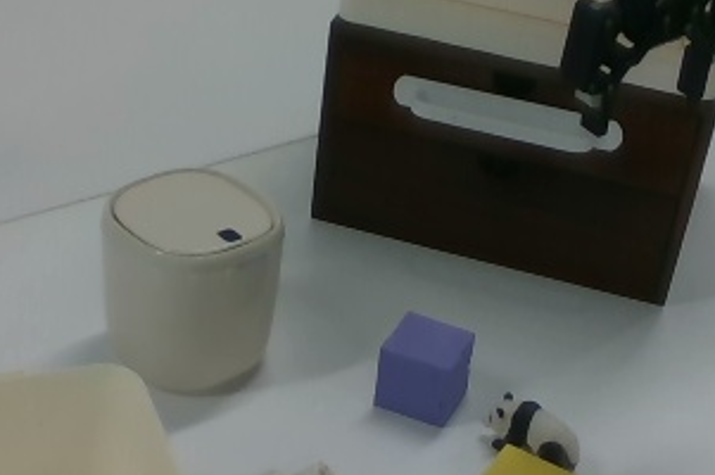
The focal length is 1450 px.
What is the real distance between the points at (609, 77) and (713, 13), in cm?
11.5
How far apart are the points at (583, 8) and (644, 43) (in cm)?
5.3
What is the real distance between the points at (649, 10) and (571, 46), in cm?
5.7
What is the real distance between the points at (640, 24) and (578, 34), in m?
0.043
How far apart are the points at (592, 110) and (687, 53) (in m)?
0.100
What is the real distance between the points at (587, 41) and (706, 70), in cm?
12.8
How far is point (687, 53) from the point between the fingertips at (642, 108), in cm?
5.3
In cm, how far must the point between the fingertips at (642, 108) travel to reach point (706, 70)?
5.3
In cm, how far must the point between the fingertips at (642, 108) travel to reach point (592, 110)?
5.9
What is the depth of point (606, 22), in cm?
95.1
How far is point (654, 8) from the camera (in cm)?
97.2
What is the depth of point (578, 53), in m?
0.985
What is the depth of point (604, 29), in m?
0.955
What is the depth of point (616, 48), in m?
0.988
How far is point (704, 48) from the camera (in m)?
1.037
